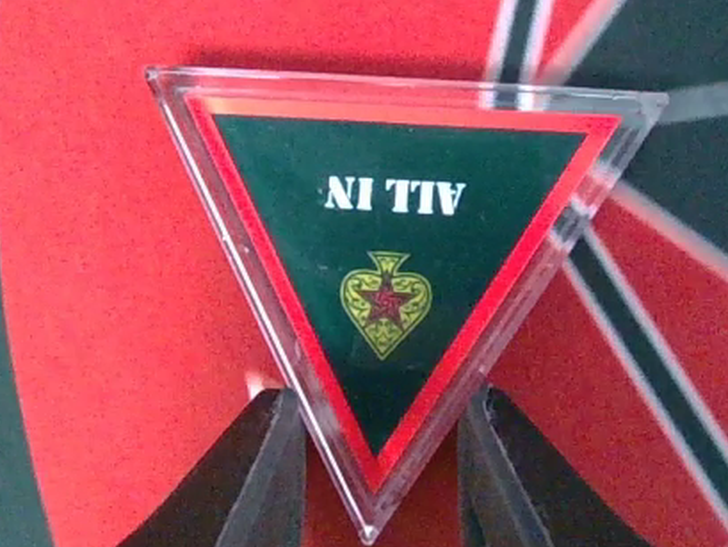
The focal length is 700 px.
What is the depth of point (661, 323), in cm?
9.7
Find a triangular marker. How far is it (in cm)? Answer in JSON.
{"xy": [385, 212], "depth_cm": 9.8}
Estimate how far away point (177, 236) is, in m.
0.102
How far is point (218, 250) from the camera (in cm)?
10.2
